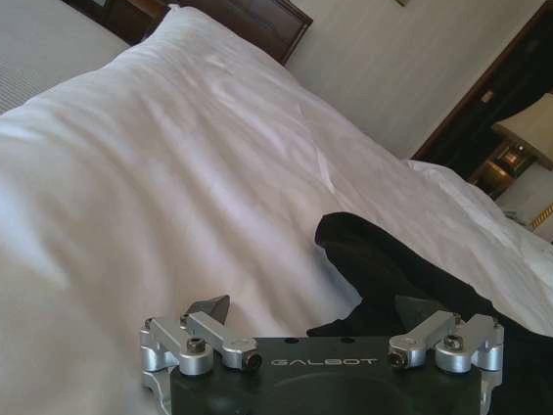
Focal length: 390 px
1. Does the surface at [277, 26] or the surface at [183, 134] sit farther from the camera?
surface at [277, 26]
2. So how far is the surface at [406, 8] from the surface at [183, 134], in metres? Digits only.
3.26
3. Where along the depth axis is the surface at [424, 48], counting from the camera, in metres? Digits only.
3.18
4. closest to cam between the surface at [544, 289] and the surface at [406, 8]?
surface at [544, 289]
